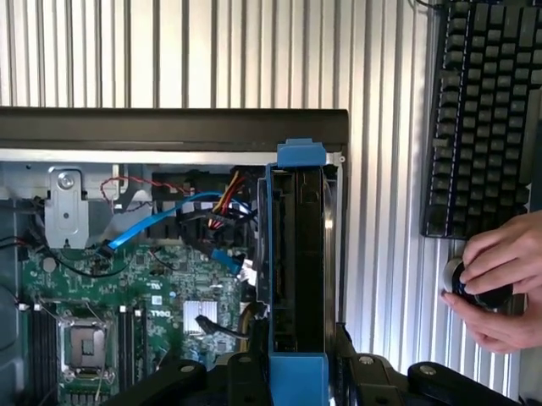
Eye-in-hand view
Question: Identify whichever of the spot at [42, 255] and the spot at [491, 270] lies farther from the camera.
A. the spot at [42, 255]
B. the spot at [491, 270]
Answer: A

Question: Identify whichever of the spot at [284, 233] and the black keyboard near [483, 117] lies farther from the camera.
A. the spot at [284, 233]
B. the black keyboard near [483, 117]
Answer: B

Question: What's the camera's distance to the spot at [167, 267]?
A. 0.666 meters
B. 1.002 meters
C. 0.443 meters
D. 0.294 meters
Answer: C

Question: Estimate how far from the lens the spot at [474, 84] is.
A. 0.041 meters
B. 0.088 meters
C. 0.404 meters
D. 0.188 meters
Answer: C

Question: What is the depth value of the spot at [519, 293]?
A. 0.410 meters
B. 0.175 meters
C. 0.268 meters
D. 0.114 meters
Answer: A

Question: Guess how far the spot at [34, 390] is from the lens.
A. 0.456 meters
B. 0.237 meters
Answer: A

